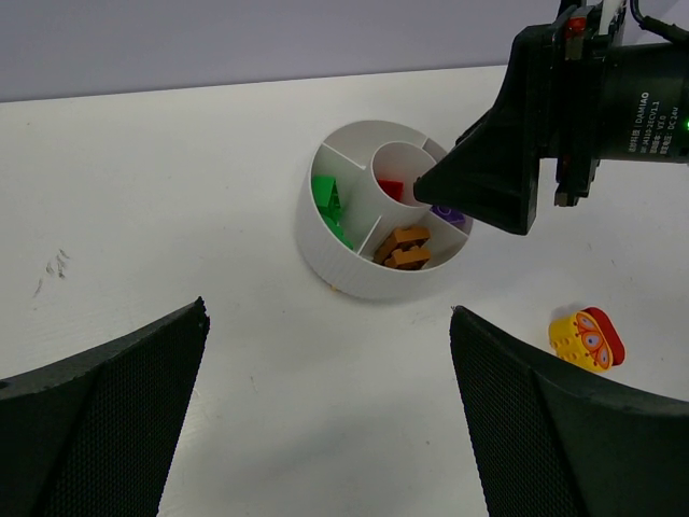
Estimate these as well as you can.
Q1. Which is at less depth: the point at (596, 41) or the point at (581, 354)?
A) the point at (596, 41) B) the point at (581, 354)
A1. A

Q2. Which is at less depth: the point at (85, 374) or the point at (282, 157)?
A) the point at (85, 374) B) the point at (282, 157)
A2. A

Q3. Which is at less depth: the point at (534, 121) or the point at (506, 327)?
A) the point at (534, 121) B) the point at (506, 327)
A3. A

